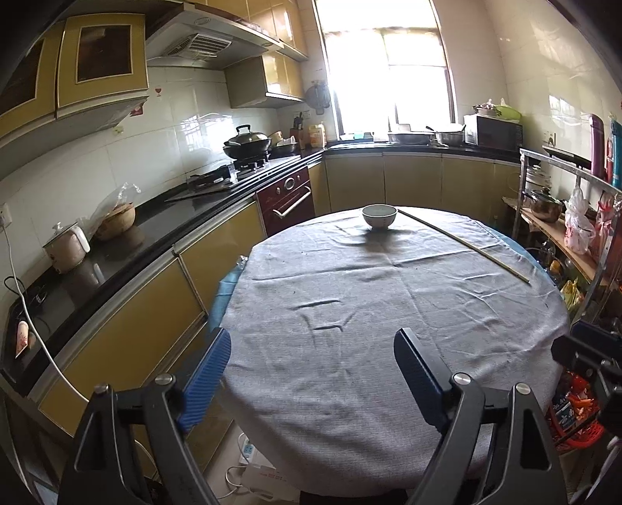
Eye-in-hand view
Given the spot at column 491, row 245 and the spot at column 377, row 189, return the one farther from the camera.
The spot at column 377, row 189.

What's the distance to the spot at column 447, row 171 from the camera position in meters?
1.378 metres.

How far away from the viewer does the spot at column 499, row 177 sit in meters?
1.216 metres.

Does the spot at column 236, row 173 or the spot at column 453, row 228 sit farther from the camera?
The spot at column 236, row 173.

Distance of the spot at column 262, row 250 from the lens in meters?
0.721 metres.

